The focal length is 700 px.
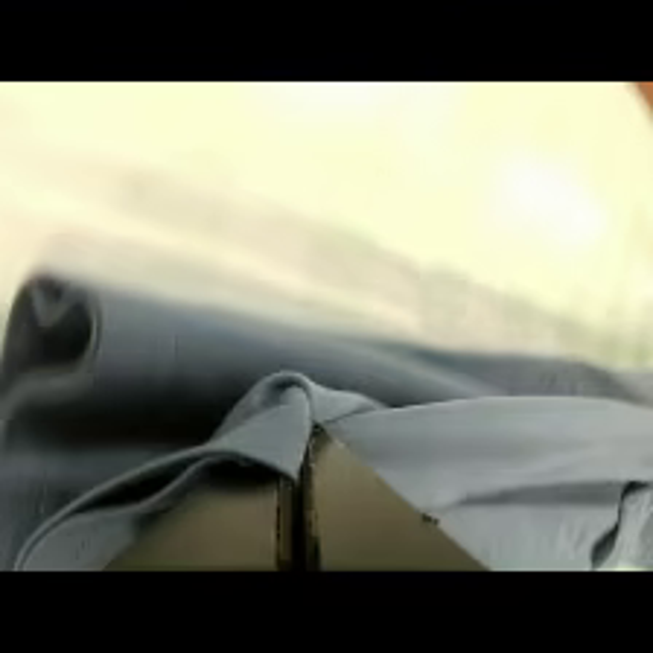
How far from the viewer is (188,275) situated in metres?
0.207

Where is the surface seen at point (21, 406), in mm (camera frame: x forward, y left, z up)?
(174, 70, -17)

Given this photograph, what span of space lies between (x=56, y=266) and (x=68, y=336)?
0.060ft

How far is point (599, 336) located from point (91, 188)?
1.138 ft

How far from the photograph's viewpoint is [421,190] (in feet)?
0.942

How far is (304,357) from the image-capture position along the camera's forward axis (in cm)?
24.1

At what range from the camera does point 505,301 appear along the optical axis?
346 millimetres

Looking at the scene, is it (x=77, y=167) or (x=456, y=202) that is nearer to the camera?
(x=77, y=167)

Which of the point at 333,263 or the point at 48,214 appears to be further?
the point at 333,263

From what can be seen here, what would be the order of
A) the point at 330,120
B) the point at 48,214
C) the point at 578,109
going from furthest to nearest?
the point at 578,109 → the point at 330,120 → the point at 48,214

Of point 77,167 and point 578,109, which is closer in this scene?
point 77,167

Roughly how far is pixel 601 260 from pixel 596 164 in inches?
2.40

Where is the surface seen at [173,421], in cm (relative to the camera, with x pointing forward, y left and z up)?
(20.3, 3.8, -2.4)

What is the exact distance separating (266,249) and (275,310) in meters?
0.021

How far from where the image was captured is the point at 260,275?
227 mm

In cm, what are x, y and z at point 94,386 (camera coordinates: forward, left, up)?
(18.6, 5.6, -1.3)

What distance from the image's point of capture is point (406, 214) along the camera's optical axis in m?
0.281

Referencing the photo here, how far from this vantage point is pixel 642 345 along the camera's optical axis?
485mm

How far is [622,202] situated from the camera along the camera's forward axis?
43.5 cm

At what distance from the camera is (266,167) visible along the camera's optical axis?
225mm

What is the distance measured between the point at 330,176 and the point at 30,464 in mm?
138

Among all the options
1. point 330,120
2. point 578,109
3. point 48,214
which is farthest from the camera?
point 578,109

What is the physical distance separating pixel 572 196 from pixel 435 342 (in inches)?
5.76
